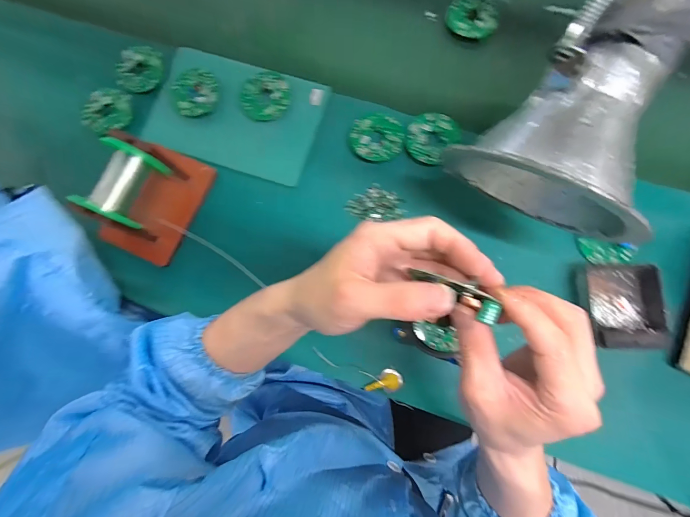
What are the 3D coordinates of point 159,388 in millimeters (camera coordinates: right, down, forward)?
(-150, 106, 262)

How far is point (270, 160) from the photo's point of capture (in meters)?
0.41

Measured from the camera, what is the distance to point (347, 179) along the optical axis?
1.417 ft

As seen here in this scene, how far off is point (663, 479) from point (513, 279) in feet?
0.88

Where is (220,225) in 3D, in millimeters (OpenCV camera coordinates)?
(-156, -41, 408)

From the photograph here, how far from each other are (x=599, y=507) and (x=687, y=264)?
40.04 inches

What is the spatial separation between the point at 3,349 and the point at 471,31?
0.63 meters

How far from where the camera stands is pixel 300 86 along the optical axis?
427mm

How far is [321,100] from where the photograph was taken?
0.43m

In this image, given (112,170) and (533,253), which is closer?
(112,170)

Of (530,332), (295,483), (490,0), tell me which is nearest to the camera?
(530,332)

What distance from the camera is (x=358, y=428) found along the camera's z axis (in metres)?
0.43

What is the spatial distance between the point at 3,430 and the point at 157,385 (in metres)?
0.24

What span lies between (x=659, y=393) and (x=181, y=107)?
66.4cm

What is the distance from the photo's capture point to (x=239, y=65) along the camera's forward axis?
1.415 feet

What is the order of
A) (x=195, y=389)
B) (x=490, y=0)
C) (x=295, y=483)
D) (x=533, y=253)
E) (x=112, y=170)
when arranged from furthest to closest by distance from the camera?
(x=490, y=0) > (x=533, y=253) > (x=112, y=170) > (x=295, y=483) > (x=195, y=389)

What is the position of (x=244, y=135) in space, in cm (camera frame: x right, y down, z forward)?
(-12.8, -15.7, 41.6)

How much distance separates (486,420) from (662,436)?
12.94 inches

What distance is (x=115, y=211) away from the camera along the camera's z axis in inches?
13.40

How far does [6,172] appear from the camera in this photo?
441 mm

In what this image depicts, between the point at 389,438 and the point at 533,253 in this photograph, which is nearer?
the point at 533,253

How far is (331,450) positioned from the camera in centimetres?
35.6

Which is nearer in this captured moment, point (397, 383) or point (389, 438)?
point (397, 383)
